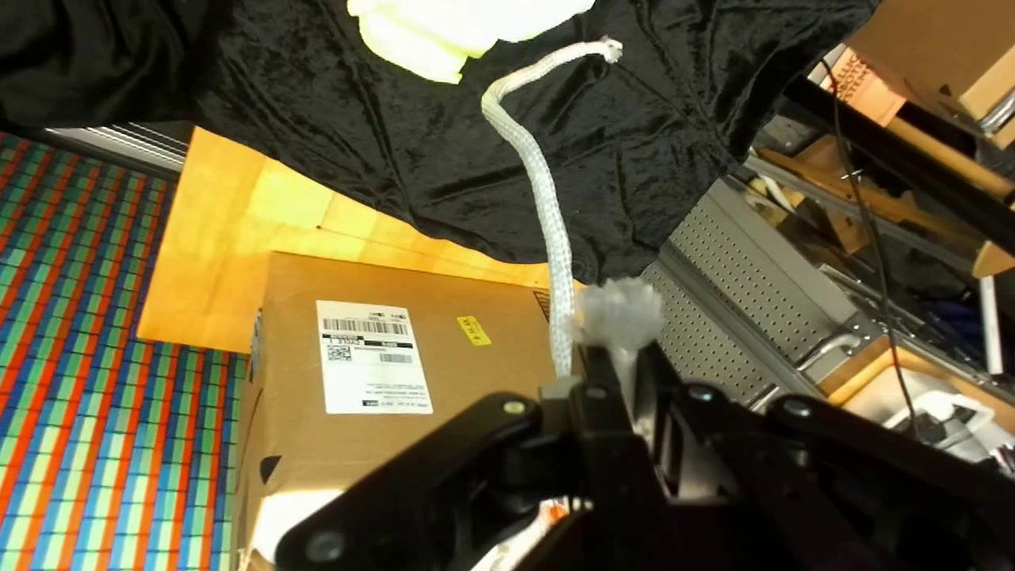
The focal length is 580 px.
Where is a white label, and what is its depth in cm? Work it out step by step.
Location: (375, 381)
Edges: (321, 357), (419, 357)
Size in the image = 419 − 321 = 98 px
True size ≈ 9.9 cm
Depth = focal length × true size / size in the image = 580 × 9.9 / 98 = 58.6 cm
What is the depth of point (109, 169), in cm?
124.9
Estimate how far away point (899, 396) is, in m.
1.108
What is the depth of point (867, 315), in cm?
118.7
